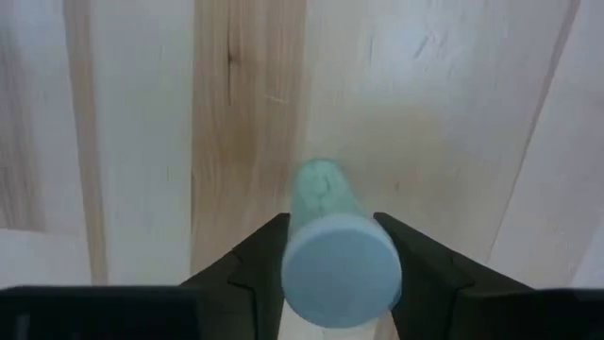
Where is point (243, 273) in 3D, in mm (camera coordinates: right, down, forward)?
(-12, 21, 63)

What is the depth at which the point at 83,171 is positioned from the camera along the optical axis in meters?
0.122

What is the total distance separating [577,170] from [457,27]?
8.0 centimetres

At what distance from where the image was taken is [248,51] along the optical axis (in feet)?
0.361

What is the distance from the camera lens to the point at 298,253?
0.216ft

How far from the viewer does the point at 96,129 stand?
117 mm

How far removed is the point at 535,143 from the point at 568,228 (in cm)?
4.5

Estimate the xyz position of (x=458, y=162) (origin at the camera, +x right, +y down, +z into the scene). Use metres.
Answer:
(0.064, -0.003, 0.125)

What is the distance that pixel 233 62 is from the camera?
111 mm

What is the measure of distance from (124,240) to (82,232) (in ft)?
0.058

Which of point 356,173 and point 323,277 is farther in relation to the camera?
point 356,173

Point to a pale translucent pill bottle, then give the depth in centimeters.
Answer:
[332,247], 6.6 centimeters

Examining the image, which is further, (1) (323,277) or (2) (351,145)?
(2) (351,145)

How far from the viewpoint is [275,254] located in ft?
0.249

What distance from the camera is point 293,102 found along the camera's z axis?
0.380 feet

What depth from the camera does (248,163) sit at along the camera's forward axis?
123mm

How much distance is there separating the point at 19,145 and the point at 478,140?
0.181 metres
